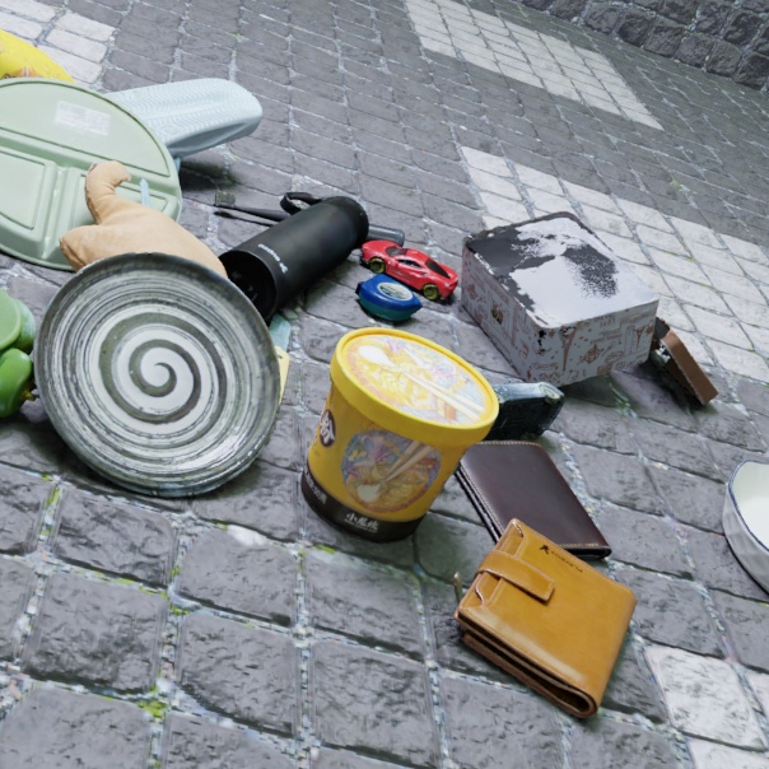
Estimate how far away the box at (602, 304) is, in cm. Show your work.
Edges: (516, 222), (701, 406)
Physical span across the line of sight ~ 26.1 cm
Span in the image = sqrt((701 - 516)**2 + (406 - 222)**2) = 261 px
Focal length ~ 1170 px
Distance = focal length * physical span / span in the image = 1170 * 26.1 / 261 = 117.0 cm
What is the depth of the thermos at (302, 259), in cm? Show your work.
Edges: (242, 291), (353, 198)
Physical span across the line of sight ~ 13.7 cm
Span in the image = sqrt((353 - 242)**2 + (291 - 198)**2) = 145 px
Distance = focal length * physical span / span in the image = 1170 * 13.7 / 145 = 110.5 cm
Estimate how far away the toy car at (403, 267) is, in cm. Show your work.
Edges: (363, 243), (454, 290)
Physical span across the line of sight ~ 10.6 cm
Span in the image = sqrt((454 - 363)**2 + (290 - 243)**2) = 102 px
Distance = focal length * physical span / span in the image = 1170 * 10.6 / 102 = 121.6 cm
